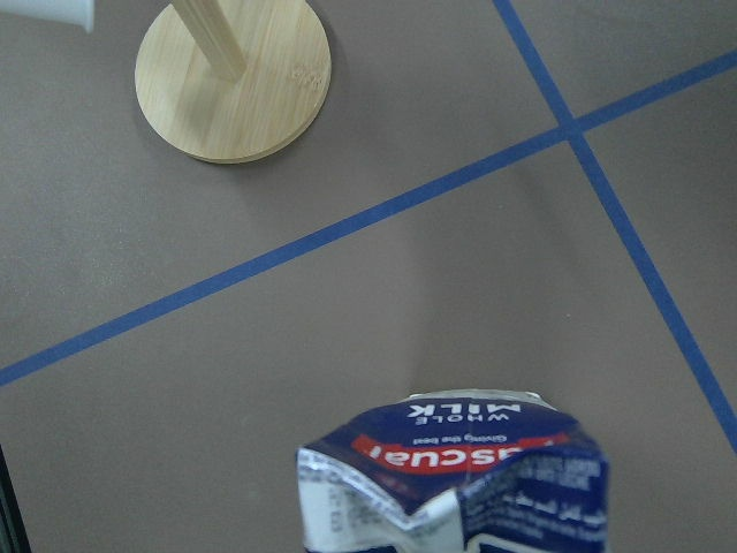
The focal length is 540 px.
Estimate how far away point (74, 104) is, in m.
0.360
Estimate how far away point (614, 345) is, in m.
0.310
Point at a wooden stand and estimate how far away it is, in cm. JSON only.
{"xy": [234, 72], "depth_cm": 33.3}
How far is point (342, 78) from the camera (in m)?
0.350
